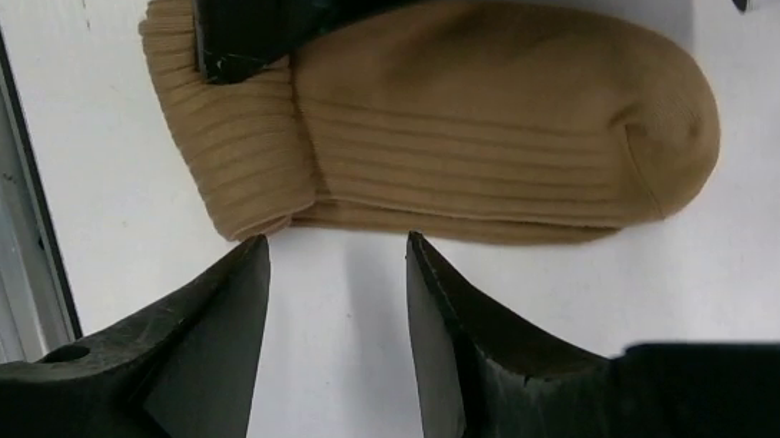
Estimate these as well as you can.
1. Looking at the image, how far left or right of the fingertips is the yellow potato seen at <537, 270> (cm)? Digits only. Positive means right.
No yellow potato visible
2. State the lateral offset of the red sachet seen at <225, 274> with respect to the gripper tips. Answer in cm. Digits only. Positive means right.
No red sachet in this image
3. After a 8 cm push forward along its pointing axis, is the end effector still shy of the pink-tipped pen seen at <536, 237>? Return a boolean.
No pink-tipped pen visible
4. Can you see the tan sock? Return a boolean.
True
